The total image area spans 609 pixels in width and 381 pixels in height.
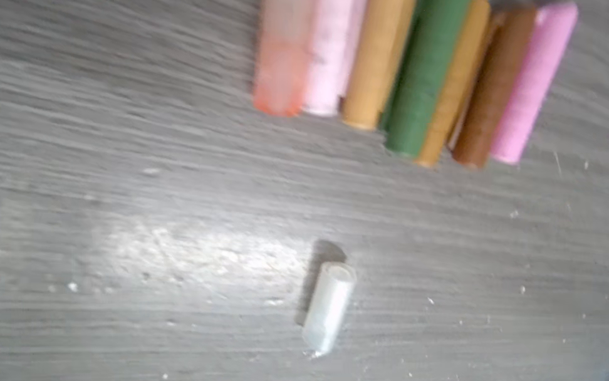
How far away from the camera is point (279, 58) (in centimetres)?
12.6

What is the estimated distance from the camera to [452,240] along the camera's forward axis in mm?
205

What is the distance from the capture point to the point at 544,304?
254 millimetres

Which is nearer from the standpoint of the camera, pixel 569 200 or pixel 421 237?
pixel 421 237

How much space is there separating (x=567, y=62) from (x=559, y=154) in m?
0.042

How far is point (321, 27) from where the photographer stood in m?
0.129

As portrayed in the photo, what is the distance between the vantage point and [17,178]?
0.416ft

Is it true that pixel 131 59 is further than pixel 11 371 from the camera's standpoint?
No

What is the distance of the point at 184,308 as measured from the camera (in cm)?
16.9

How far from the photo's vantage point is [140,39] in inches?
4.84

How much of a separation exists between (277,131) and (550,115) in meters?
0.126

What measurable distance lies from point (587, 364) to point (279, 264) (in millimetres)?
260

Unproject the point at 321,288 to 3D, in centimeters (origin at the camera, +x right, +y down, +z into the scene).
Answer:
(0.7, 3.9, 17.9)

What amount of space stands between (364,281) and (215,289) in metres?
0.069

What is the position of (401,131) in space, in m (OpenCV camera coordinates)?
(0.034, -0.020, 0.150)

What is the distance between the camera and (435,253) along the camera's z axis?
8.04 inches
